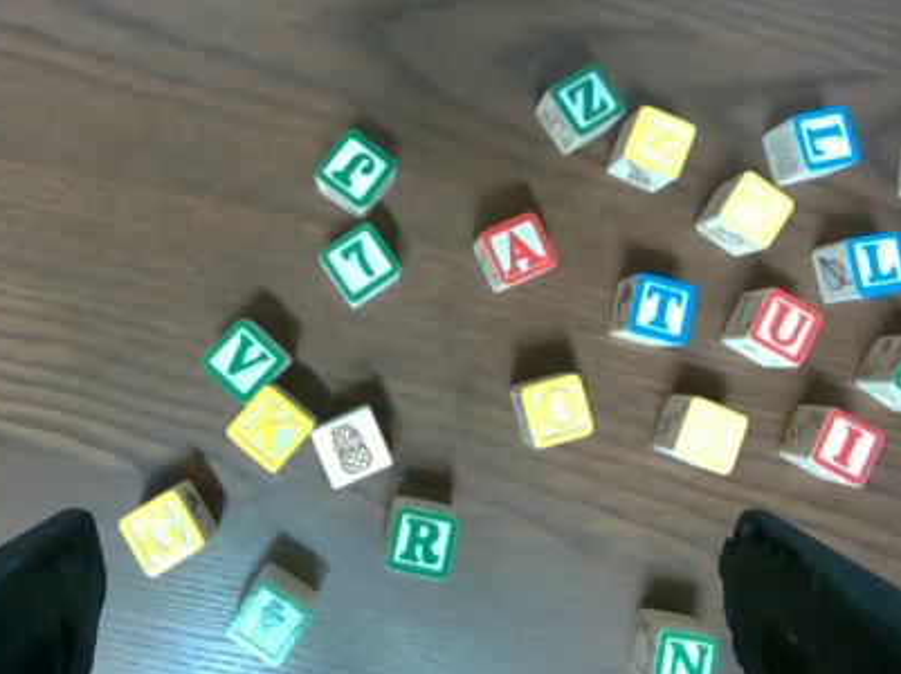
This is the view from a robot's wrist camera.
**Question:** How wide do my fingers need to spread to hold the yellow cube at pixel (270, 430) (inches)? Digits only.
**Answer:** 1.2

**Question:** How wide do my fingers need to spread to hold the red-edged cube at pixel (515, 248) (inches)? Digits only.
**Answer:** 1.3

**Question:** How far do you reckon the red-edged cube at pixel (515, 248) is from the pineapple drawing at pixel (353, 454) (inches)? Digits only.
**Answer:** 5.0

